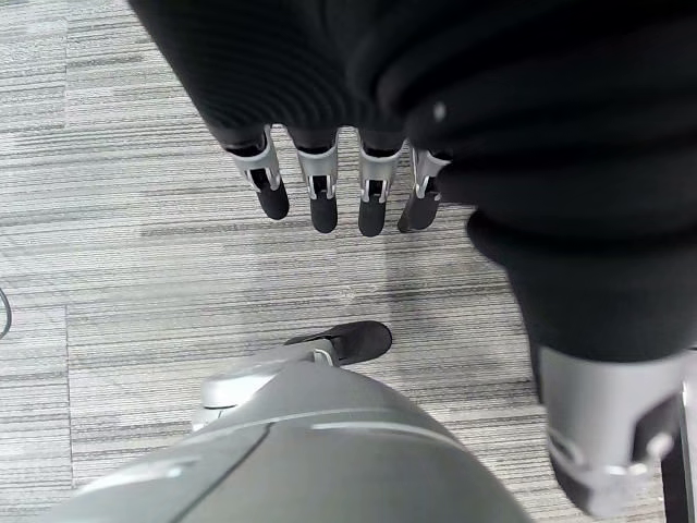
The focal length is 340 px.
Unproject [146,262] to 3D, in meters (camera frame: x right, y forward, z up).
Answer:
(-0.348, 0.565, 0.034)

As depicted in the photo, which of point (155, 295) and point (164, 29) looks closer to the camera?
point (164, 29)

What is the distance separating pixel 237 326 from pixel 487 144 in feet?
1.805

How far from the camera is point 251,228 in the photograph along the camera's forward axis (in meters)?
0.569

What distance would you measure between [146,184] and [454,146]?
25.23 inches

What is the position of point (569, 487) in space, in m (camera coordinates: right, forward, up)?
(0.073, 0.117, -0.071)

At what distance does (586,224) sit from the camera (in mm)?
62

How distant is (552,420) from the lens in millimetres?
102

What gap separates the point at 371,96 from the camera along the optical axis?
7.3cm

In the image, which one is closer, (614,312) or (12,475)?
(614,312)

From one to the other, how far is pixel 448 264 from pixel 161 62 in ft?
1.970

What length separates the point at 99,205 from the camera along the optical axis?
0.570m

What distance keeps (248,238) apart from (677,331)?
0.564m

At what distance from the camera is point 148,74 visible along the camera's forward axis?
58.4cm

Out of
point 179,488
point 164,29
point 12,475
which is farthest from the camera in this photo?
point 12,475

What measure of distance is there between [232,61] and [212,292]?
54.1cm

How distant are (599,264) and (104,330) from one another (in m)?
0.680

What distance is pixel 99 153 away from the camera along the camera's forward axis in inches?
22.66

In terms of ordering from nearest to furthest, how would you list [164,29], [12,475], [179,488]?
[164,29] < [179,488] < [12,475]

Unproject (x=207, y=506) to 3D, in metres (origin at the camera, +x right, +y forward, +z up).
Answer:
(-0.038, 0.086, -0.057)

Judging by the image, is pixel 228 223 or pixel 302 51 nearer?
pixel 302 51

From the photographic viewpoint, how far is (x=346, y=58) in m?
0.065

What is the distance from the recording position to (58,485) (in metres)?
0.543
